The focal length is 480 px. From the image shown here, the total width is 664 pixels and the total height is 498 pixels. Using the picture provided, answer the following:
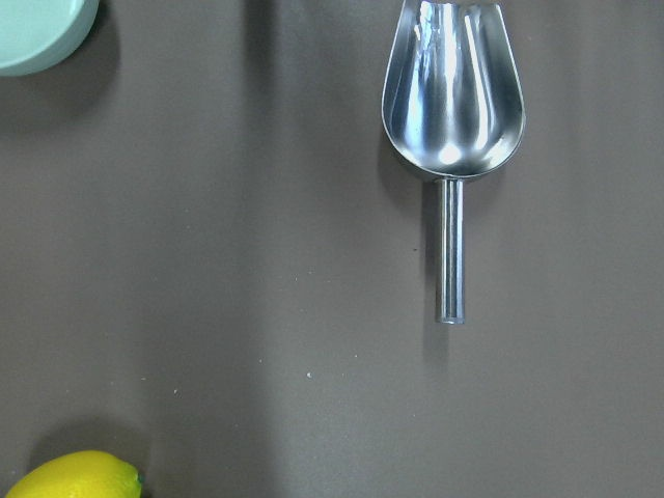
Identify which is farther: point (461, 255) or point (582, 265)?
point (582, 265)

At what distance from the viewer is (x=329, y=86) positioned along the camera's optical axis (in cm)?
35.8

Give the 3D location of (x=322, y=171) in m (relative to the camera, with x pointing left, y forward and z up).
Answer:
(0.008, 0.356, 0.056)

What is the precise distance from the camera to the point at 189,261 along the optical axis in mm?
352

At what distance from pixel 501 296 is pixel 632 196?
0.126 m

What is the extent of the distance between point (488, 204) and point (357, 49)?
152mm

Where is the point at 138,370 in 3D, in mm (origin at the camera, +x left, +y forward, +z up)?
(141, 348, -90)

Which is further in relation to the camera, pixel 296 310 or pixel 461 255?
pixel 296 310

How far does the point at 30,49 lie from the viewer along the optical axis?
346 mm

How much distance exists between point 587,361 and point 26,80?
0.465m

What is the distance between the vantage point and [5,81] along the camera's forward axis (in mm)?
351

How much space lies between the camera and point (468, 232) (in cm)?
35.8

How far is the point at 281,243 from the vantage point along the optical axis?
35.4 cm

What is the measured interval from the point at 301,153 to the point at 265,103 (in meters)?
0.046

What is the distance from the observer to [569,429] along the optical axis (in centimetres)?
35.6

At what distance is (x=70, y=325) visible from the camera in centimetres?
34.8

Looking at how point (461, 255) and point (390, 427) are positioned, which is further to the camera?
point (390, 427)

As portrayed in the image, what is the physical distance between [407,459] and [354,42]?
0.312 meters

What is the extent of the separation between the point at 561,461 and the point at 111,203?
383mm

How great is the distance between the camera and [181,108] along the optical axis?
0.355 metres

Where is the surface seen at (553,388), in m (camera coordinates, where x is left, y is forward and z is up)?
(-0.164, 0.357, -0.105)
